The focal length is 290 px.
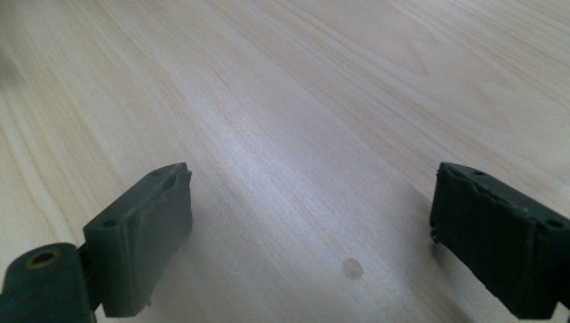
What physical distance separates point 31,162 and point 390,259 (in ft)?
0.47

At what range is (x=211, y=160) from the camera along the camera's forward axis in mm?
114

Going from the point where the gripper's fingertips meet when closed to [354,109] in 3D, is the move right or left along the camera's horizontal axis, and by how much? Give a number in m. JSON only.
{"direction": "right", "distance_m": 0.021}

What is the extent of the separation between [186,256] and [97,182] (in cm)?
4.8

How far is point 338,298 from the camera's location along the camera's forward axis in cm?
9.0

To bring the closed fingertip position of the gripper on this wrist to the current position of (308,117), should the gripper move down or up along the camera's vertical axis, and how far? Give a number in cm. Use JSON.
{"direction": "up", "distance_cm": 2.5}

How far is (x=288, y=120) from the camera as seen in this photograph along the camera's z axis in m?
0.12

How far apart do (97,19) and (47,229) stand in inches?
4.78

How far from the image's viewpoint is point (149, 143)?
11.9 centimetres

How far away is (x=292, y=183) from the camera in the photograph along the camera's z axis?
10.8 centimetres

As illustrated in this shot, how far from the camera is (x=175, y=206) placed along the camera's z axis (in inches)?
3.12

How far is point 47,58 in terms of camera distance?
5.81 inches

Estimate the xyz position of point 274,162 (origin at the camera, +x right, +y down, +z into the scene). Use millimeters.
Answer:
(-4, 0, 113)

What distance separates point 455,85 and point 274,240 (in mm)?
105

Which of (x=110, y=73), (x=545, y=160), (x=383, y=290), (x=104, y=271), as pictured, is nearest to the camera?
(x=104, y=271)

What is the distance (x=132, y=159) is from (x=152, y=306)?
5.6cm

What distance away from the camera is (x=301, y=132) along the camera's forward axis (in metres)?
0.12

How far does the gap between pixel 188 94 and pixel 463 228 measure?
0.12 meters

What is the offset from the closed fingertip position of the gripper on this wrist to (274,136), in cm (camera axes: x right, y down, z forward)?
(-1.3, -1.6, 0.6)

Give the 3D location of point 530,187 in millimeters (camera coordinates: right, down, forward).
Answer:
(91, 10, 107)

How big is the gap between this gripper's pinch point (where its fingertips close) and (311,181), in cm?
0.4

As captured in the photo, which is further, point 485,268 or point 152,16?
point 152,16

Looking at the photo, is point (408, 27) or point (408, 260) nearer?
point (408, 260)

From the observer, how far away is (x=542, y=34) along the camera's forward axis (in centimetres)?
14.6

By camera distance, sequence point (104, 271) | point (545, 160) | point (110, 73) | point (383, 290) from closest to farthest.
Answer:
point (104, 271)
point (383, 290)
point (545, 160)
point (110, 73)

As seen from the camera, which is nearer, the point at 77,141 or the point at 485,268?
the point at 485,268

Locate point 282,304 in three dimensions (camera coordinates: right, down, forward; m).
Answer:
(-0.001, 0.044, 0.089)
